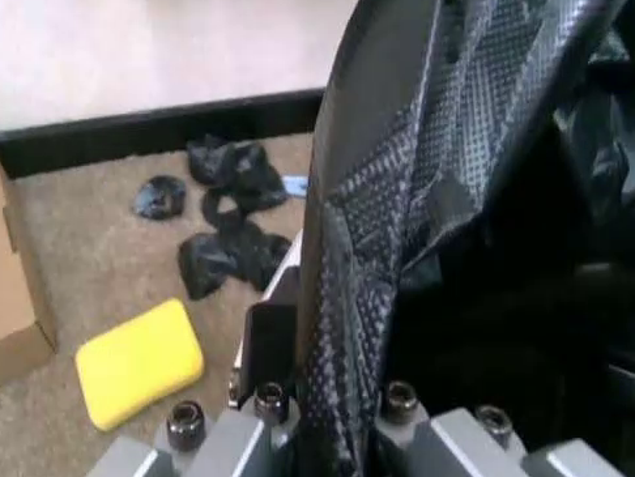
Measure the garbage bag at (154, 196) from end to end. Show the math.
Real size ≈ 5.8 cm
Endpoints: (137, 193), (183, 201)
Apparent size = √((183 - 137)² + (201 - 193)²) = 47 px
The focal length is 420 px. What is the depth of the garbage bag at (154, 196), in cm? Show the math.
Depth = focal length × real size / apparent size = 420 × 5.8 / 47 = 51.8 cm
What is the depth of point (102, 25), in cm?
43.8
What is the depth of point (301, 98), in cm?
56.3
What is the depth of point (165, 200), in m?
0.53
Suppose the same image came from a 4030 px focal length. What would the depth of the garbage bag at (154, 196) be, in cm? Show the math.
Depth = focal length × real size / apparent size = 4030 × 5.8 / 47 = 497.3 cm
